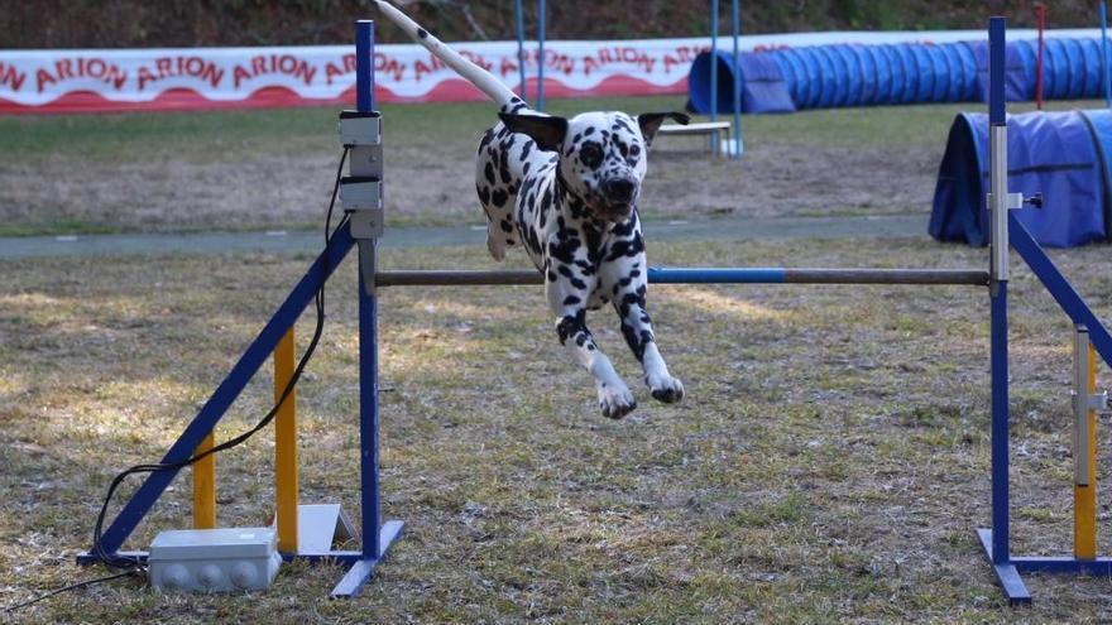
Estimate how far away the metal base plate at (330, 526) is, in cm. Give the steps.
Edges: (298, 529), (355, 529)
Real size ~ 18.7 cm
Size in pixels = 355 - 298 = 57 px
Focal length ~ 1590 px
Distance from the camera = focal length * real size / size in pixels = 1590 * 18.7 / 57 = 521.6 cm
